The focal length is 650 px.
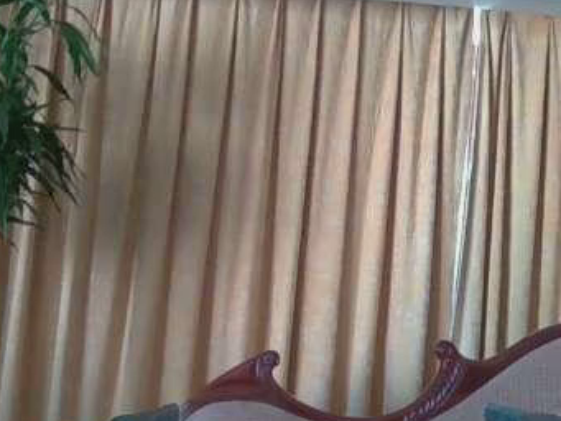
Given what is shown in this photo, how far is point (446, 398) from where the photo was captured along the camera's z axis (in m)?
2.000

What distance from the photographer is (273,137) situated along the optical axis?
2.696 meters

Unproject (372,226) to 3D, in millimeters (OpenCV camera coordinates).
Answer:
(373, 66, 2612)

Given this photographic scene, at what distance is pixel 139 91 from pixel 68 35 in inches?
19.15

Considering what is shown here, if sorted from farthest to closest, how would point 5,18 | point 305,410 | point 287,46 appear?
point 287,46, point 5,18, point 305,410

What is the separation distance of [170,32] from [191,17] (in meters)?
0.109

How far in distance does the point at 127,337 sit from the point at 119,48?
1192 millimetres

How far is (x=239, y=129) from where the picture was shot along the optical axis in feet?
8.874

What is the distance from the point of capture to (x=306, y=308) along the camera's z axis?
257.2 cm

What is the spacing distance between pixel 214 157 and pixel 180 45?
49.2cm

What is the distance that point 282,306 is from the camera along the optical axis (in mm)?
2579

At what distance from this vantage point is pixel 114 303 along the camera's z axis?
102.69 inches

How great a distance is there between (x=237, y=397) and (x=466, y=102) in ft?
5.023

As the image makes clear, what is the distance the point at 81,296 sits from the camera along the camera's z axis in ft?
8.511

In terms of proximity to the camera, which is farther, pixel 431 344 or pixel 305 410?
pixel 431 344

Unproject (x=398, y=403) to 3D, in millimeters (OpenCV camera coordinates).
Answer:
(464, 756, 2464)

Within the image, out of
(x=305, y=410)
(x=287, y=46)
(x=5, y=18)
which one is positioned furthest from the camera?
(x=287, y=46)

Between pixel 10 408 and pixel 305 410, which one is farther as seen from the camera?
pixel 10 408

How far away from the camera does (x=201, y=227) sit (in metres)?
2.647

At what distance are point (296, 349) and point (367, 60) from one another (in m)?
1.231

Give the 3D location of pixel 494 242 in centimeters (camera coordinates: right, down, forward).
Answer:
(87.7, 13.3, 262.4)

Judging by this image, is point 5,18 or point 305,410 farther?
point 5,18

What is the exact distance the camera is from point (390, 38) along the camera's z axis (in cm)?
275.2
